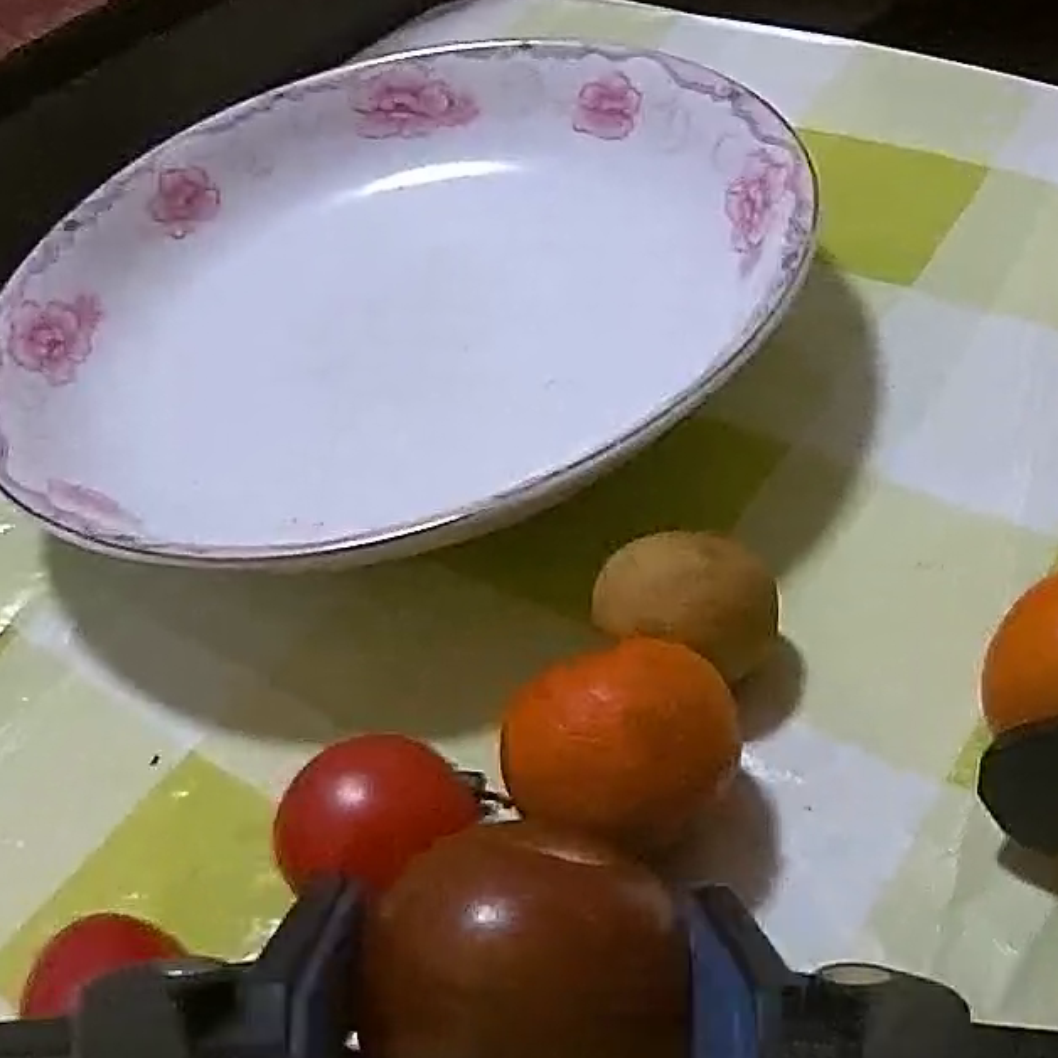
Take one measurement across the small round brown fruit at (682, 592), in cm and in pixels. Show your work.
Physical span ≈ 2.9 cm
Edges: (607, 562), (778, 630)
Span in the image = sqrt((778 - 607)^2 + (630 - 562)^2) = 184 px
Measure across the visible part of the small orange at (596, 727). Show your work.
Physical span ≈ 3.3 cm
Edges: (511, 701), (733, 771)
Span in the image = sqrt((733 - 511)^2 + (771 - 701)^2) = 233 px
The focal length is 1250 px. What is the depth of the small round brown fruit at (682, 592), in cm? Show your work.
Distance from the camera = focal length * physical span / span in the image = 1250 * 2.9 / 184 = 19.7 cm
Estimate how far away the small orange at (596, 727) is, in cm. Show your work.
Distance from the camera = focal length * physical span / span in the image = 1250 * 3.3 / 233 = 17.7 cm
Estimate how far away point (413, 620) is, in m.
0.227
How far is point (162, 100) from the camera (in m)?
0.341
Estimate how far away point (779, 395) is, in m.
0.247
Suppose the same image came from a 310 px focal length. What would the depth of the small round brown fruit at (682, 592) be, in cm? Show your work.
Distance from the camera = focal length * physical span / span in the image = 310 * 2.9 / 184 = 4.9 cm
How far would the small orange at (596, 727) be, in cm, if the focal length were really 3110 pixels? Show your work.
Distance from the camera = focal length * physical span / span in the image = 3110 * 3.3 / 233 = 44.0 cm
